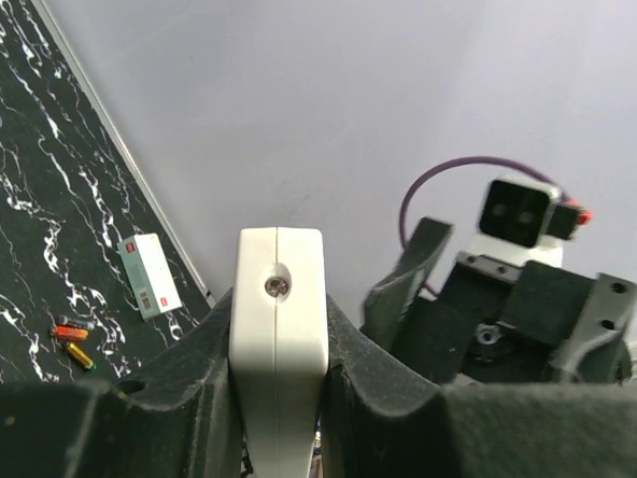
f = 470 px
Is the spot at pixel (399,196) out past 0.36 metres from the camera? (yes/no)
yes
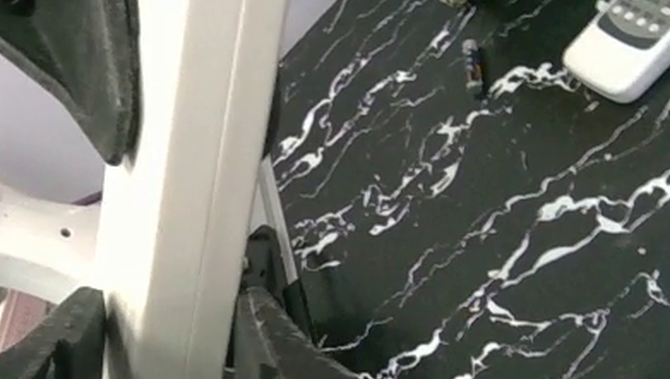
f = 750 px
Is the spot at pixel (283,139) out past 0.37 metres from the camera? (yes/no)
yes
